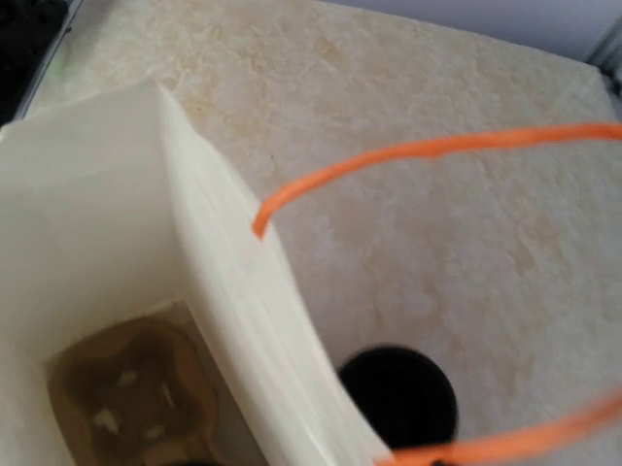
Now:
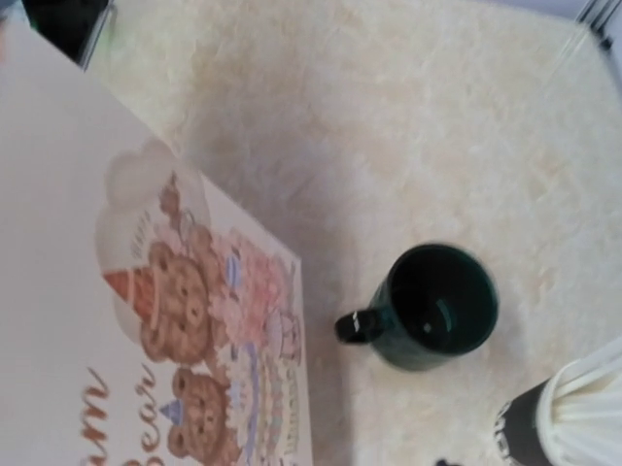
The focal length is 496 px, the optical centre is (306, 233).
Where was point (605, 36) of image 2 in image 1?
[616, 79]
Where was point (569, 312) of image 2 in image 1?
[547, 408]
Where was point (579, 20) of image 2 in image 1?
[587, 61]
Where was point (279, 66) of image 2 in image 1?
[243, 106]
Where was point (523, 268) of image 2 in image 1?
[500, 357]
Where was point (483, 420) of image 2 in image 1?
out of view
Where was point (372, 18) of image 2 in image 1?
[356, 52]
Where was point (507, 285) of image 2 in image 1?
[480, 377]
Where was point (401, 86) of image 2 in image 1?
[380, 135]
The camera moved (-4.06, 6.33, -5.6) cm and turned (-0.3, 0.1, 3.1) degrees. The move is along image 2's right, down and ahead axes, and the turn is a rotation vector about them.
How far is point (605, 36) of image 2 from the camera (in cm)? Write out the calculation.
Same point in image 1: (616, 79)
Lens distortion: too large to triangulate
Depth ≈ 71.4 cm
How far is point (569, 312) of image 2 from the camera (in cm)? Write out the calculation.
Same point in image 1: (547, 408)
Lens distortion: too large to triangulate
Depth ≈ 45.9 cm
